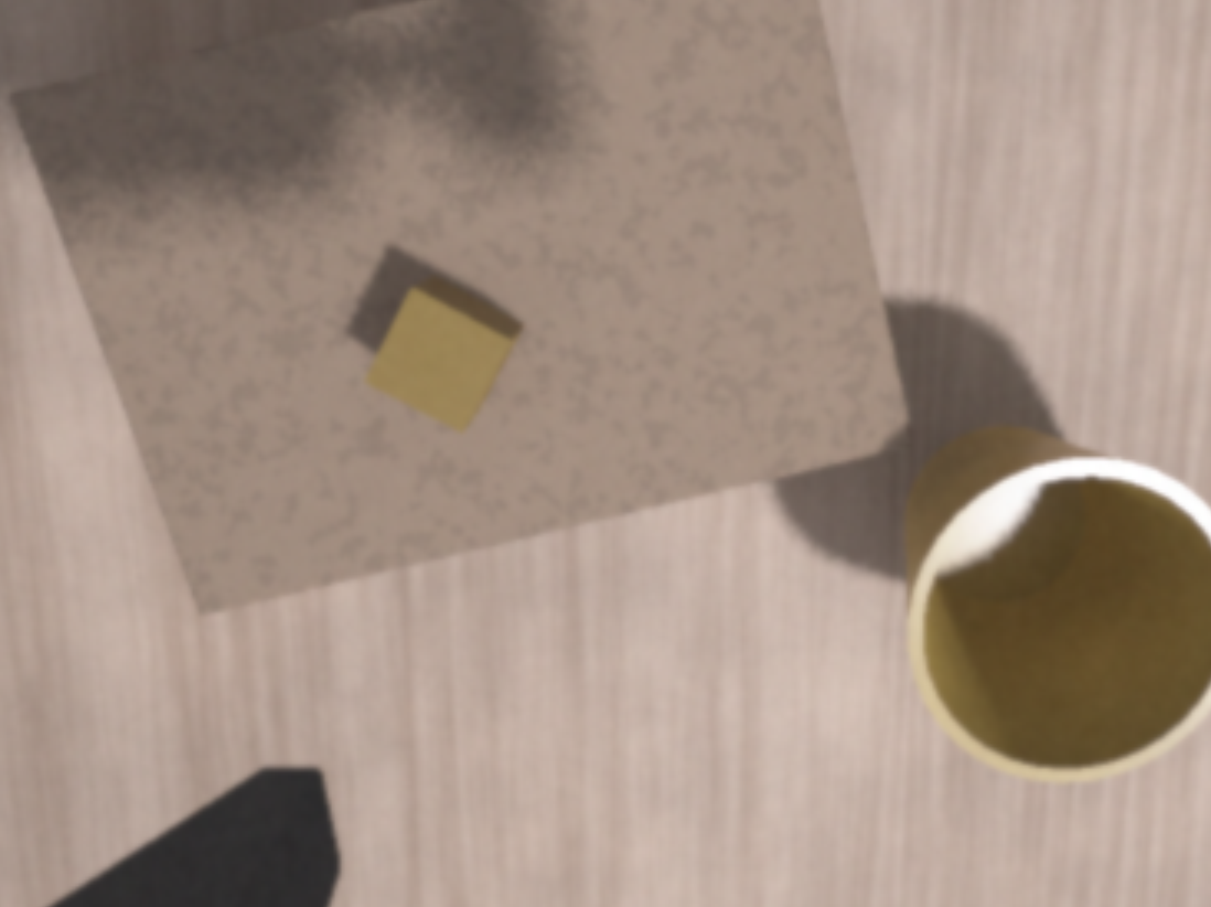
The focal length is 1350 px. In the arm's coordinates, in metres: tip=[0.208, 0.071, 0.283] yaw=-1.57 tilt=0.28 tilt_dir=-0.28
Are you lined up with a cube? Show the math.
Cube: at (445, 352)
Going straight down, the gripper lands at: (734, 376)
Gap right in the picture: about -0.059 m
Gap up in the picture: about 0.009 m
Picture right, in the arm's axes = (cos(yaw), sin(yaw)) = (cos(-1.57), sin(-1.57)) = (0.001, -1.000)
Picture up, in the arm's axes = (-sin(yaw), cos(yaw)) = (1.000, 0.001)
Move = gap right * picture right + gap up * picture up = -0.059 * (0.001, -1.000) + 0.009 * (1.000, 0.001) = (0.009, 0.059) m
New position = tip + move = (0.208, 0.071) + (0.009, 0.059) = (0.217, 0.130) m
Distance to move = sqrt(0.009^2 + 0.059^2) = 0.060 m
Lined up (within 0.02 m)? 0.060 >= 0.02, so no
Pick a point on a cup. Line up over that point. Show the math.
Cup: at (1063, 604)
Going straight down, the gripper lands at: (734, 376)
Gap right in the picture: about 0.088 m
Gap up in the picture: about -0.067 m
Picture right, in the arm's axes = (cos(yaw), sin(yaw)) = (cos(-1.57), sin(-1.57)) = (0.001, -1.000)
Picture up, in the arm's axes = (-sin(yaw), cos(yaw)) = (1.000, 0.001)
Move = gap right * picture right + gap up * picture up = 0.088 * (0.001, -1.000) + (-0.067) * (1.000, 0.001) = (-0.067, -0.088) m
New position = tip + move = (0.208, 0.071) + (-0.067, -0.088) = (0.141, -0.017) m
Distance to move = sqrt((-0.067)^2 + (-0.088)^2) = 0.111 m
Lined up to begin with (within 0.02 m)? 0.111 >= 0.02, so no
